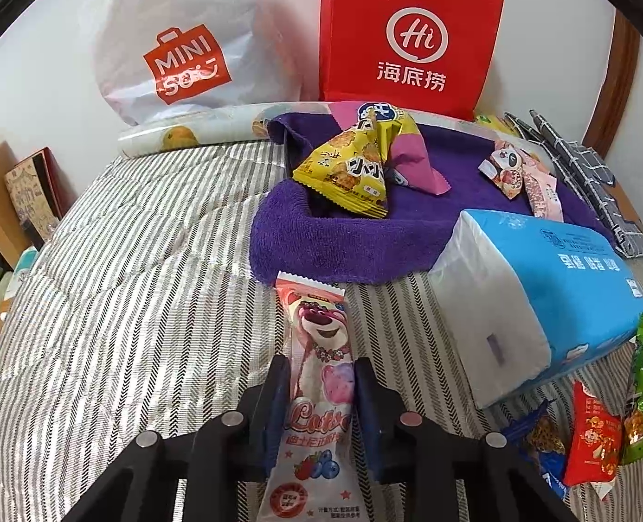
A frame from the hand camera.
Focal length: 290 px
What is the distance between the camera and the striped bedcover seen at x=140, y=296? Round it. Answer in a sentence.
It's roughly 6 inches from the lens.

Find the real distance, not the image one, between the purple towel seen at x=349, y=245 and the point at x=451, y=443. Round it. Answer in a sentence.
It comes to 4 inches.

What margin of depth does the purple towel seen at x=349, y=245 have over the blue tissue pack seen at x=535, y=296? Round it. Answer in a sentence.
The gap is 2 inches.

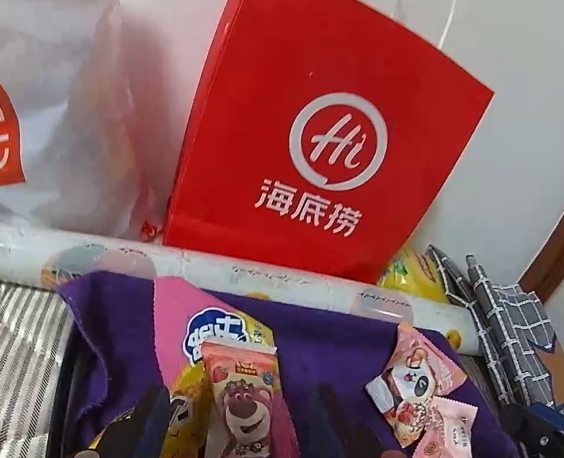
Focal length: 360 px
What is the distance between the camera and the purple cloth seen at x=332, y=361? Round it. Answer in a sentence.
It's roughly 11 inches from the lens.

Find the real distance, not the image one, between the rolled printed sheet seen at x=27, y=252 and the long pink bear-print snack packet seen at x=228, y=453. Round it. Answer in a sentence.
It comes to 7 inches.

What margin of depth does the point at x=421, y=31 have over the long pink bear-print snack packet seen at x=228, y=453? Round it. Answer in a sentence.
The gap is 9 inches.

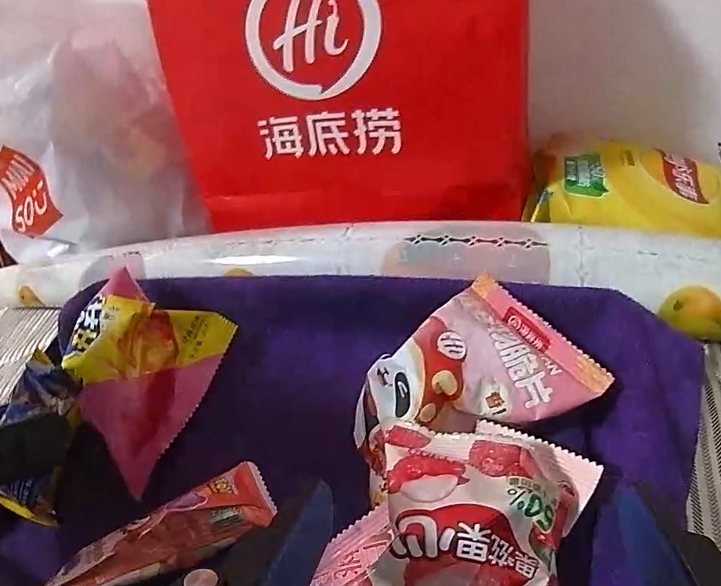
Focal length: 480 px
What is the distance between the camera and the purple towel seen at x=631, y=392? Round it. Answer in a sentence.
It's roughly 6 inches from the lens.

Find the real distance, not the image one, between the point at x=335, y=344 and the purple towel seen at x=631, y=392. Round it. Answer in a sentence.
It comes to 6 inches.

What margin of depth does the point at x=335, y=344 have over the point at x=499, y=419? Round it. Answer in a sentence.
The gap is 3 inches.

